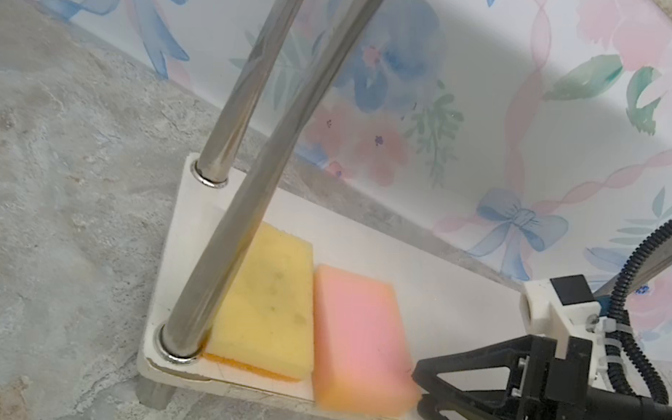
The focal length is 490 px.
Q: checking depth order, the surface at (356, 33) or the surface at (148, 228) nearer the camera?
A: surface at (356, 33)
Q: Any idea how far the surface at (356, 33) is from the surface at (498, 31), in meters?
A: 0.453
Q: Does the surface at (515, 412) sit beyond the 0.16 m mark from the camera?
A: yes
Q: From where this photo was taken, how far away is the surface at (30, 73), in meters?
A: 0.494
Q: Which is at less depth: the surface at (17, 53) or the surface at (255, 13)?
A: surface at (17, 53)
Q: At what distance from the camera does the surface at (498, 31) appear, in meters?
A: 0.577
